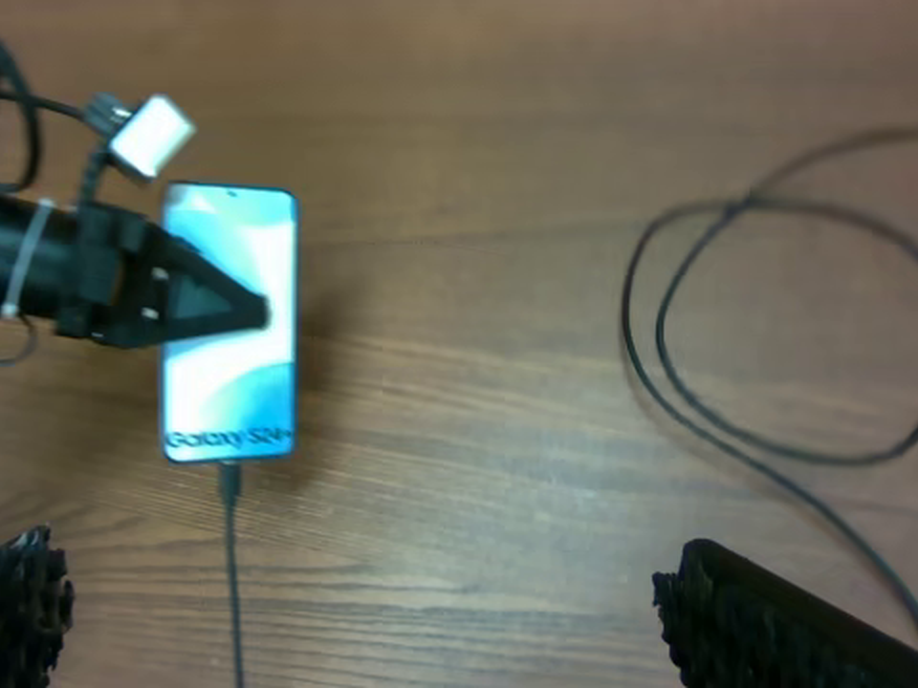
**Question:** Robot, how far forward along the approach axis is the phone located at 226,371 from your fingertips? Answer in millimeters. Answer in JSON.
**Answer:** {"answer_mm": 241}

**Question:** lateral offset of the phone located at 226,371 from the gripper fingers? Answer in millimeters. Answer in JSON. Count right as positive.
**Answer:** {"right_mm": -87}

